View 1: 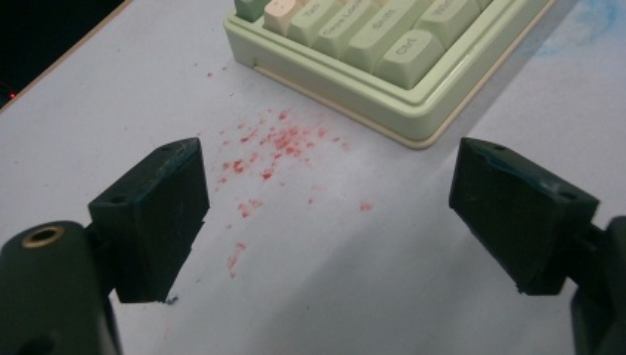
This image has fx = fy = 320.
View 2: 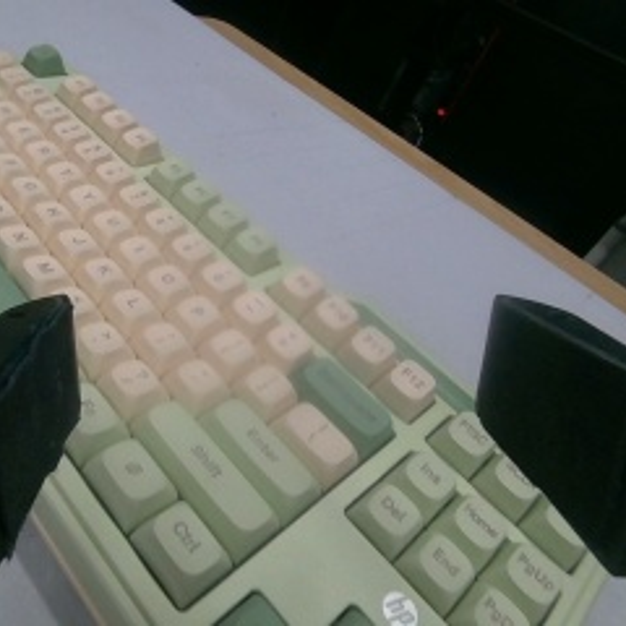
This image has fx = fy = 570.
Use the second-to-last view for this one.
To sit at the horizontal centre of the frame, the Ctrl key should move left.
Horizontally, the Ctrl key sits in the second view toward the left.
